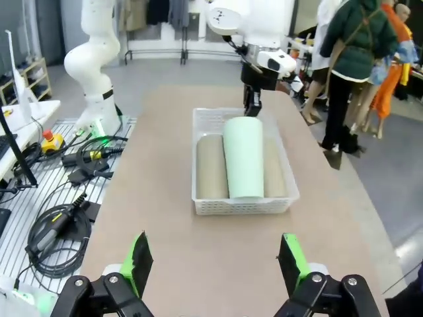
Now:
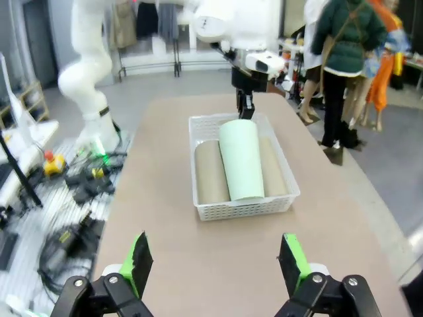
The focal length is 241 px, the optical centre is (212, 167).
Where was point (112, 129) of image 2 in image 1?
[114, 112]
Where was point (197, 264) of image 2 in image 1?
[190, 258]
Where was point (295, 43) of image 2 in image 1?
[304, 42]
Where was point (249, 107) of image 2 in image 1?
[256, 104]
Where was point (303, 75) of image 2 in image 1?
[310, 75]
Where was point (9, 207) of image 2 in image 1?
[4, 182]
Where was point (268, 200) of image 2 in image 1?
[267, 201]
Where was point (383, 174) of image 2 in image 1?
[380, 182]
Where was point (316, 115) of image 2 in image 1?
[319, 117]
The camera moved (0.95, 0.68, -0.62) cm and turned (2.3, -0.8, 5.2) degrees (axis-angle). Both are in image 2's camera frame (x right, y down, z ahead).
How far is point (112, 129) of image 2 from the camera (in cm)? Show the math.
In image 1: (114, 112)
Lens distortion: too large to triangulate
Depth ≈ 90.5 cm
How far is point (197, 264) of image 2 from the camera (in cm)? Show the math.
In image 1: (190, 258)
Lens distortion: too large to triangulate
Depth ≈ 42.2 cm
